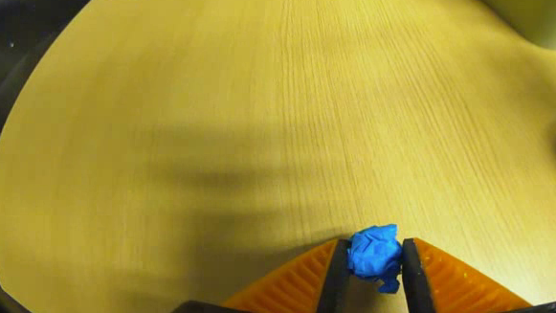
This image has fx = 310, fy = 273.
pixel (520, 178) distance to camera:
17 centimeters
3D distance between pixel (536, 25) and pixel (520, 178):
21 centimeters
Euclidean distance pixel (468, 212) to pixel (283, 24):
27 centimeters
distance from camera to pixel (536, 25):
21 centimeters
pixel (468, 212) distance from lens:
17 centimeters
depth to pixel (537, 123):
18 centimeters
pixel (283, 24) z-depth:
30 centimeters
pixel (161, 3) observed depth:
39 centimeters
